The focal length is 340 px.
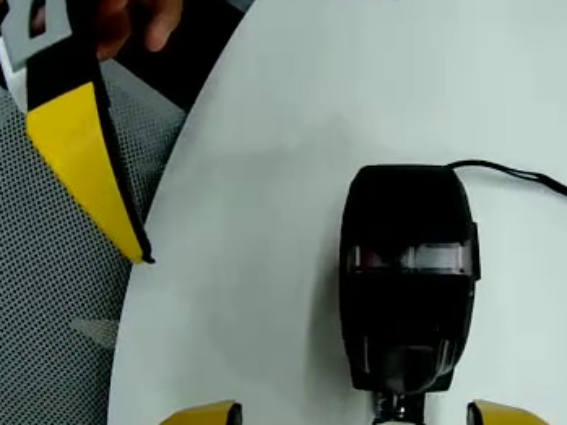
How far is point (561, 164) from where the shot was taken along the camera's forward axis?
0.169 meters

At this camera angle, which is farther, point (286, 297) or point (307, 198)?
point (307, 198)

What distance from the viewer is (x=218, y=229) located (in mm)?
221

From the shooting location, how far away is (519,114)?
0.194 meters

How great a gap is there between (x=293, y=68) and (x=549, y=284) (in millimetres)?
250

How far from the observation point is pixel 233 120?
265mm

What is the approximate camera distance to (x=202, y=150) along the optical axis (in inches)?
10.28

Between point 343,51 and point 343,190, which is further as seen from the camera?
point 343,51

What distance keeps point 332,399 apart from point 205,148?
198mm

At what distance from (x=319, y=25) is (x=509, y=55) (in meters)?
0.178

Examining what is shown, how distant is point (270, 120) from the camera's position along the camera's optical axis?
0.829 feet

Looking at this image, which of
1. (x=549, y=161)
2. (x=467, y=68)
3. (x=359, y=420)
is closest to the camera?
(x=359, y=420)

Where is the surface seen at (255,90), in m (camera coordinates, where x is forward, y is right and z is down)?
(0.276, -0.026, -0.102)

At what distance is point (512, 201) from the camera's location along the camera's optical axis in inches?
6.67

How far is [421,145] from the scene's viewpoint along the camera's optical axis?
0.673 feet

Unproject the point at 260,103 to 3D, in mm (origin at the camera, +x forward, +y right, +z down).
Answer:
(266, -21, -87)

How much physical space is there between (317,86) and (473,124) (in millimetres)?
120

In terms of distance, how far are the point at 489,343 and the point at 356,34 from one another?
0.270 meters

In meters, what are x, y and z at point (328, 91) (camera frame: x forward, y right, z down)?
(0.250, 0.031, -0.093)

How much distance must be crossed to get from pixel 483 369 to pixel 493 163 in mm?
121

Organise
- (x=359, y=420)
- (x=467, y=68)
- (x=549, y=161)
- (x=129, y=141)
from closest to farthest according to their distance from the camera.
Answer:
1. (x=359, y=420)
2. (x=549, y=161)
3. (x=467, y=68)
4. (x=129, y=141)

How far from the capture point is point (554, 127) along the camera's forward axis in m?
0.182

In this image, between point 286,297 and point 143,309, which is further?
point 143,309
